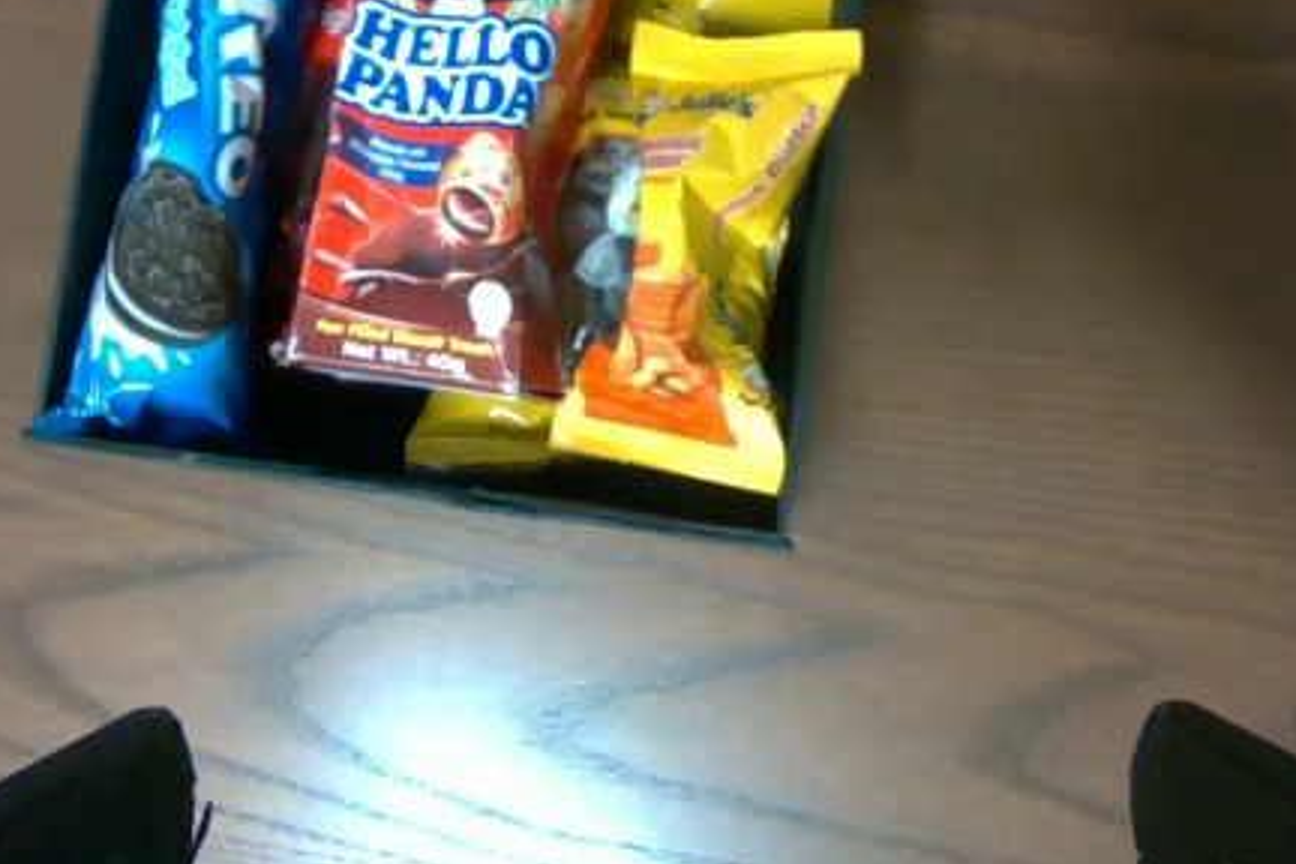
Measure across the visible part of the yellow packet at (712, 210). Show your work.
True size ≈ 10.6 cm
Edge pixels: (664, 468), (744, 40)
Size in pixels = √((744 - 664)² + (468 - 40)²) = 435 px
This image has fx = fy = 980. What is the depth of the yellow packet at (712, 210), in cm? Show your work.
Depth = focal length · true size / size in pixels = 980 · 10.6 / 435 = 23.9 cm
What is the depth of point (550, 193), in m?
0.245
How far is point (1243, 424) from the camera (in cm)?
30.1
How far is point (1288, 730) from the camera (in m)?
0.296
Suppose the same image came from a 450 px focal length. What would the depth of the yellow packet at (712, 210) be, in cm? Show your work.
Depth = focal length · true size / size in pixels = 450 · 10.6 / 435 = 11.0 cm
